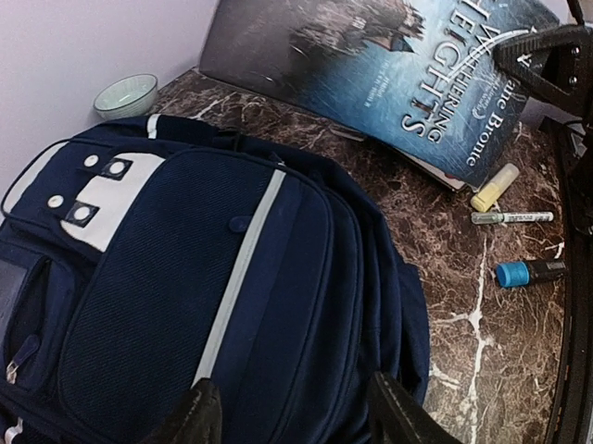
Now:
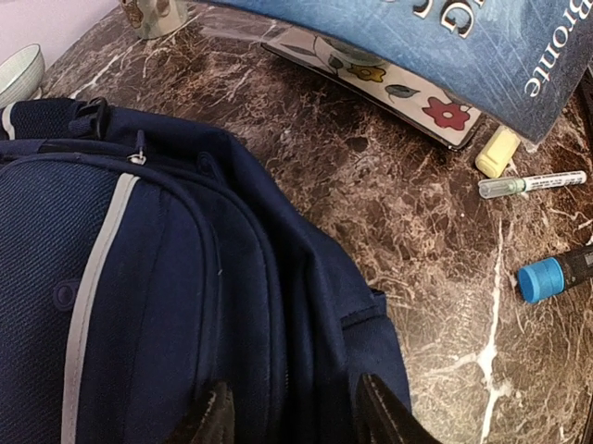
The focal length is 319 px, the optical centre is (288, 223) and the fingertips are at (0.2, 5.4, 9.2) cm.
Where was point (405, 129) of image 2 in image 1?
[425, 179]
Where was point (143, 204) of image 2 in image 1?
[290, 186]
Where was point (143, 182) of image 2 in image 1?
[289, 175]
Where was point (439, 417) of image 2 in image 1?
[444, 351]
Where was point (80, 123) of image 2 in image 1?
[222, 139]
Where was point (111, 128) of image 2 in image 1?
[245, 147]
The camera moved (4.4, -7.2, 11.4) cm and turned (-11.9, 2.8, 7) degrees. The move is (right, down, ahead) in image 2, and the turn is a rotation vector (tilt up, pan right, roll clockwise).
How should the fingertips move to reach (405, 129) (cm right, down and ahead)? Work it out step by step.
In image 1: (425, 179)
Lens distortion: significant, but it mostly cancels in the depth
Without the rotation = (425, 179) rotated by (11.9, -2.8, -7) degrees = (403, 94)
Parallax in y = 94 - 129 = -35 px
Pixels from centre = 94 - 223 = -129 px
Depth = (focal length · move down - pixels from centre · move ahead) / parallax = (319 · (-7.2) - (-129) · 11.4) / (-35) = (-2296.8 - (-1470.6)) / (-35) = -826.2 / (-35) = 23.6 cm
Right of the camera ≈ 9.4 cm
Down from the camera ≈ -7.5 cm
Offset = (right, down, depth) - fingertips = (9.4, -7.5, 23.6) - (0.2, 5.4, 9.2) = (9.2, -12.9, 14.4) cm
Is that point where the fingertips would close? no
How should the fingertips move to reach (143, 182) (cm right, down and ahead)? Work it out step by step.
In image 1: (289, 175)
Lens distortion: too large to triangulate
Estimated depth ≈ 12.9 cm
Right of the camera ≈ -6.4 cm
Down from the camera ≈ -1.8 cm
Offset = (right, down, depth) - fingertips = (-6.4, -1.8, 12.9) - (0.2, 5.4, 9.2) = (-6.6, -7.2, 3.7) cm
Is that point where the fingertips would close? no
